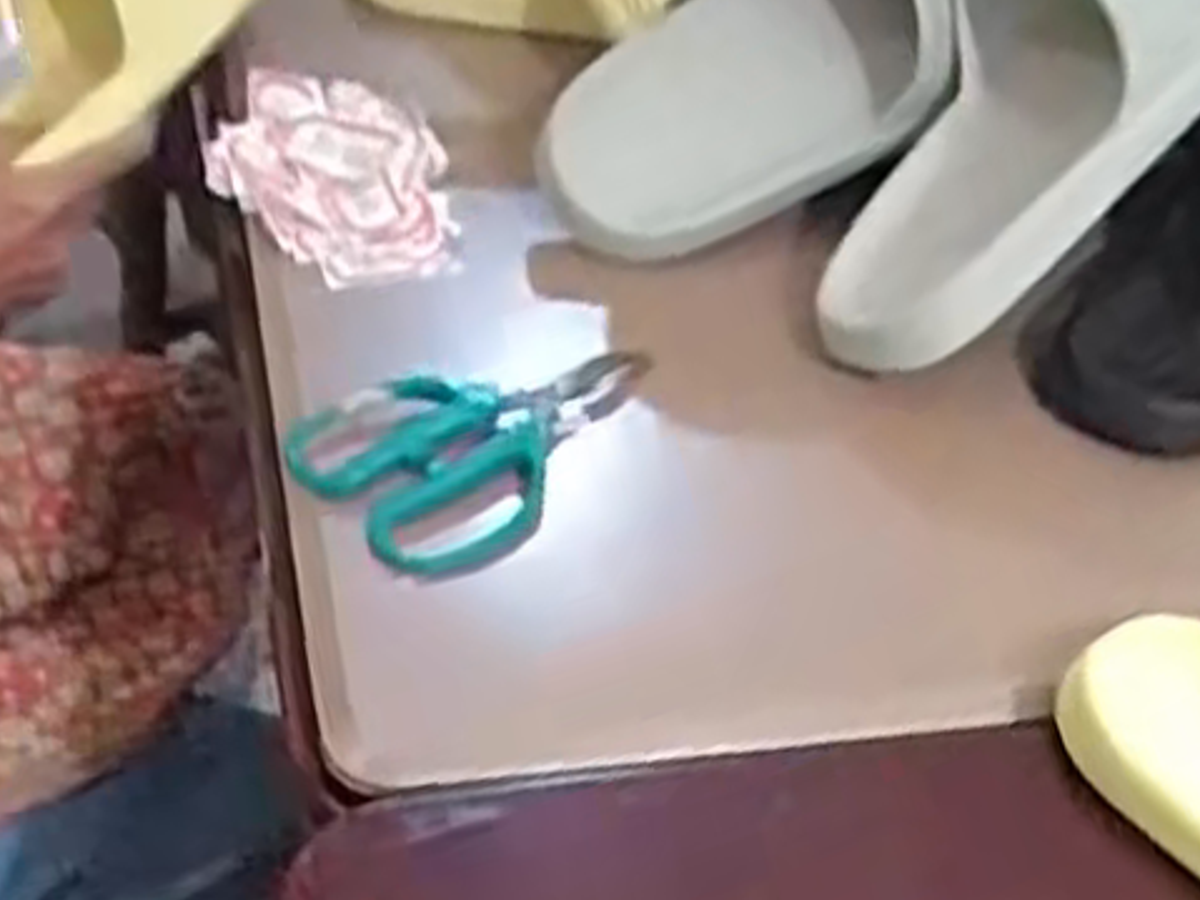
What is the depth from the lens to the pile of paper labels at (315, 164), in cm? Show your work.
Edge pixels: (204, 167), (448, 167)
Physical span across the view ≈ 10.6 cm
Span in pixels = 448 - 204 = 244 px
Focal length ≈ 1770 px
Depth = focal length * physical span / span in pixels = 1770 * 10.6 / 244 = 76.9 cm
